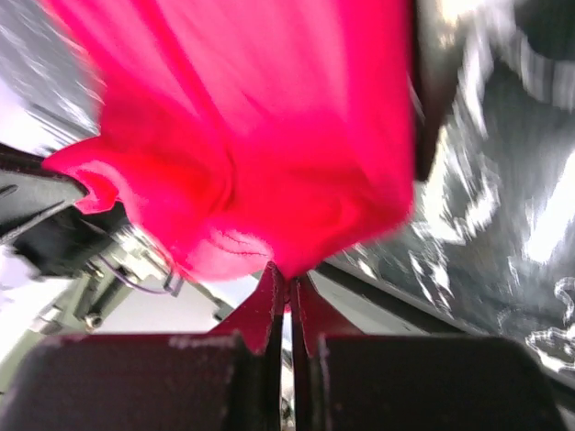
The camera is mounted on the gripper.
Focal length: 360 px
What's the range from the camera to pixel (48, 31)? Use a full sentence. From where the picture was taken, pixel (48, 31) is about 27.7 cm away.
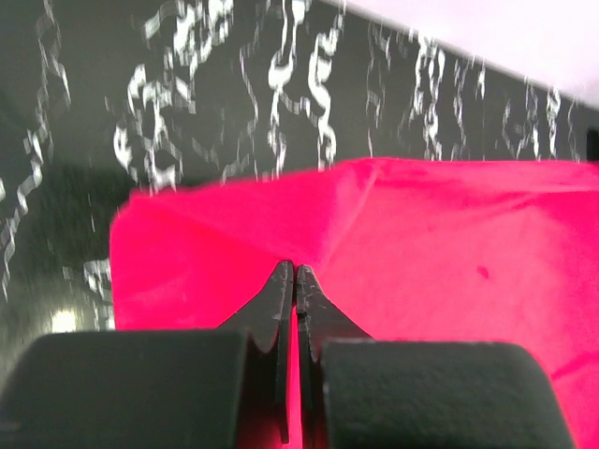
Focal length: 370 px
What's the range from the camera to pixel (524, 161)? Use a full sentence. From where the picture was taken, pixel (524, 161) is about 45.4 cm away.
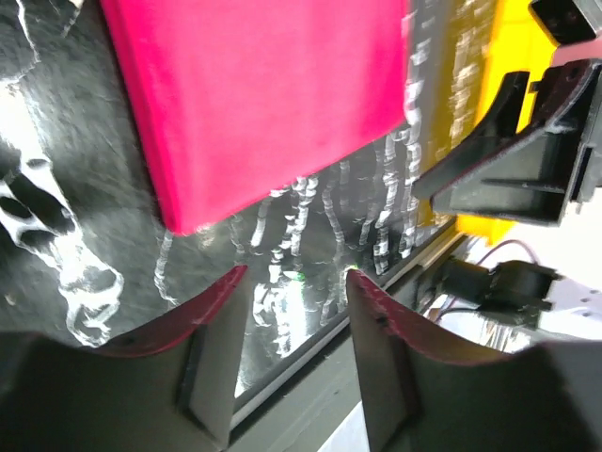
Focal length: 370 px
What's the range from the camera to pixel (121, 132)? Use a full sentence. From where the picture was taken, pixel (121, 132) is about 16.5 cm away.
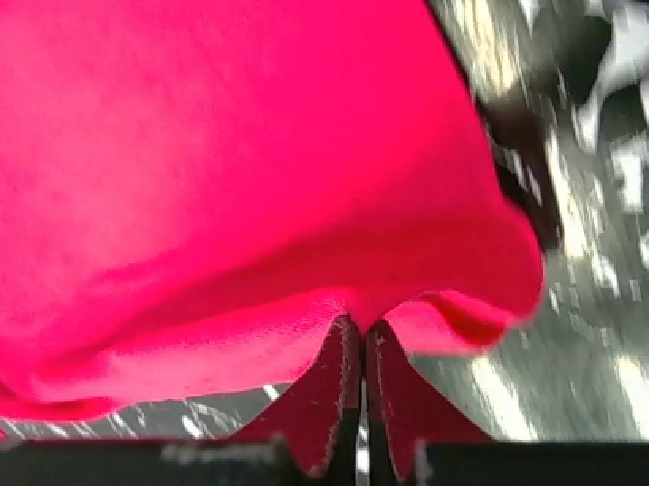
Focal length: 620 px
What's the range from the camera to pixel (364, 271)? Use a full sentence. From where the picture was taken, pixel (364, 271) is about 20.2 cm away.
